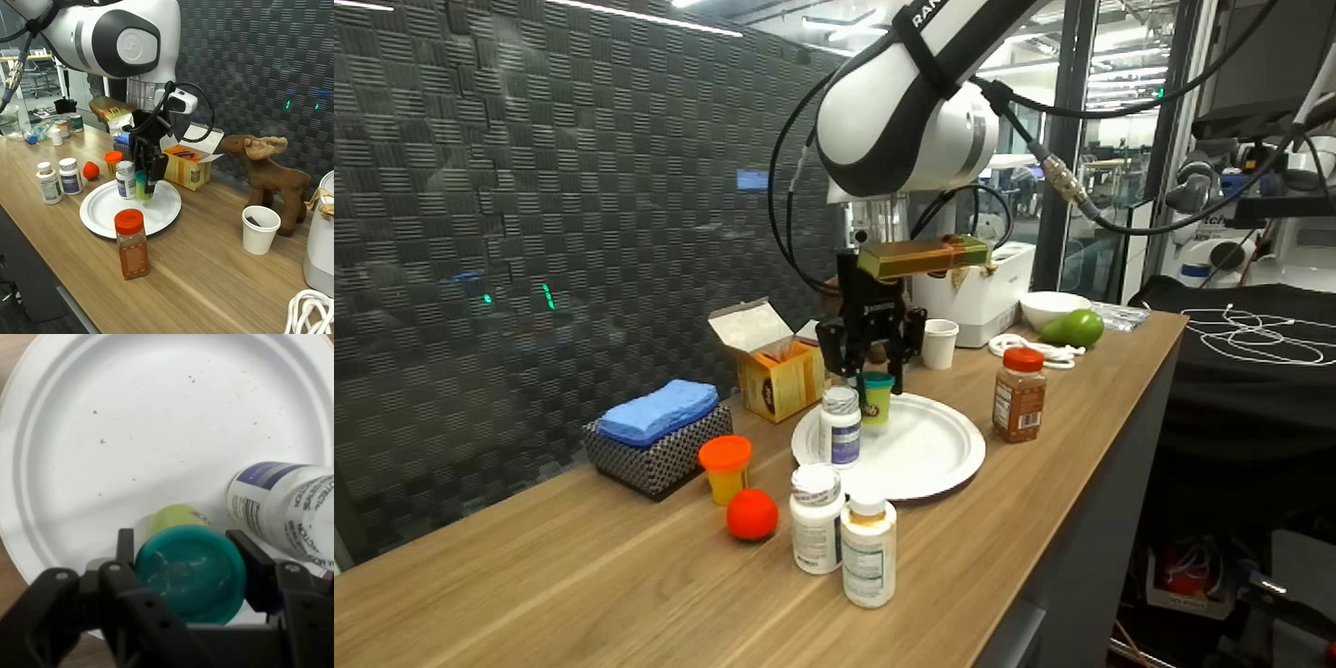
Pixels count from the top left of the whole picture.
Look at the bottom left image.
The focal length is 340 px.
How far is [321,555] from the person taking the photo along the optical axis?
148mm

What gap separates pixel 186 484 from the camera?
21.9cm

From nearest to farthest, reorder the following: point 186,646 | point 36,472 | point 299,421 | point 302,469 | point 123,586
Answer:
point 186,646, point 123,586, point 302,469, point 36,472, point 299,421

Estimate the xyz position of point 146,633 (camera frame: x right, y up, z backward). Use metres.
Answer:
(-0.005, -0.033, -0.085)

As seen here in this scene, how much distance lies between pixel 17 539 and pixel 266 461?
0.160 m

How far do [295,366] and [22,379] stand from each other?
151mm

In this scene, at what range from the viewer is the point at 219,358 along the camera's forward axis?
204 millimetres

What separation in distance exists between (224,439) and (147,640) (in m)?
0.158

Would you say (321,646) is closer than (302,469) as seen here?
Yes

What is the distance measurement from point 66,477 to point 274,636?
15.0 centimetres

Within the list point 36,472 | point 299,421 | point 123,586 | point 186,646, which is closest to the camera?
point 186,646

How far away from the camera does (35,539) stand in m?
0.196

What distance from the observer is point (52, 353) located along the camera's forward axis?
0.567ft

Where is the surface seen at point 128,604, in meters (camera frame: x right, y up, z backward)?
(-0.011, -0.029, -0.095)

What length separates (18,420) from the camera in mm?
177

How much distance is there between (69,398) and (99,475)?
49 mm

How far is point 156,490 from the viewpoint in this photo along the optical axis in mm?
217

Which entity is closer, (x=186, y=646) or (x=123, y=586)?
(x=186, y=646)

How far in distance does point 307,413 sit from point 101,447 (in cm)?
12.4

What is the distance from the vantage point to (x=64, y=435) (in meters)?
0.198

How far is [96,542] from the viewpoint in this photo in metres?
0.215

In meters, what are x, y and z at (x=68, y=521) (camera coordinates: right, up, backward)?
(-0.062, -0.013, -0.209)

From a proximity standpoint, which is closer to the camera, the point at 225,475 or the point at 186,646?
the point at 186,646
